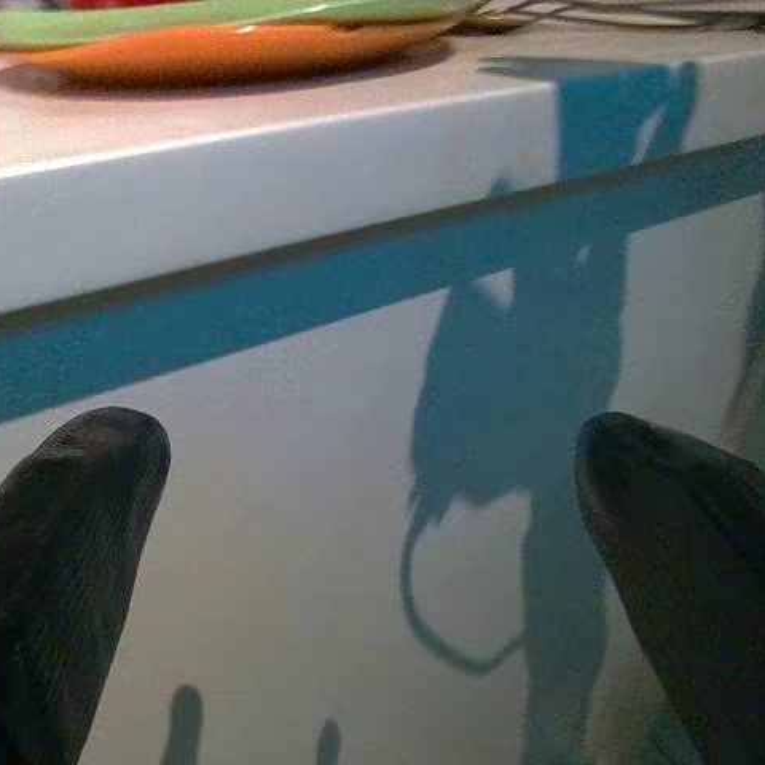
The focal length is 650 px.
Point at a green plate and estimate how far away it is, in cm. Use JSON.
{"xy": [118, 23], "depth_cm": 21.4}
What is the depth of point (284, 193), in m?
0.187
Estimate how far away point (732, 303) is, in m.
0.378
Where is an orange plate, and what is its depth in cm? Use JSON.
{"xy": [182, 54], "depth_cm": 21.5}
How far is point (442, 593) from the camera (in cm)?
39.1
